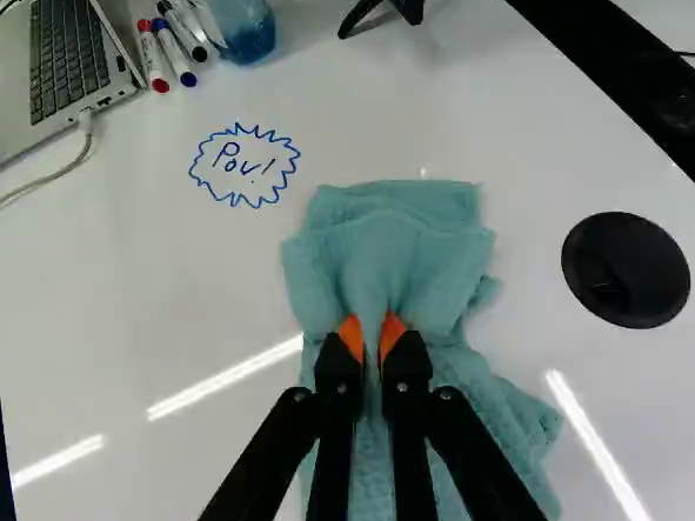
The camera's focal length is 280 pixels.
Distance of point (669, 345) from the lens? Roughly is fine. 17 centimetres
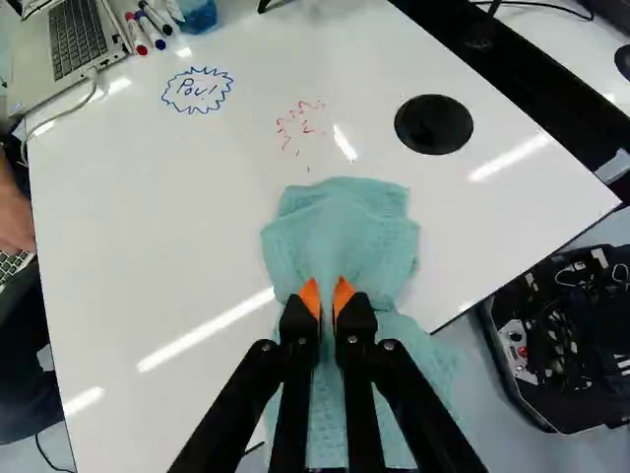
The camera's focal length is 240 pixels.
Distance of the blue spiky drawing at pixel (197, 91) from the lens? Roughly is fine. 34 centimetres
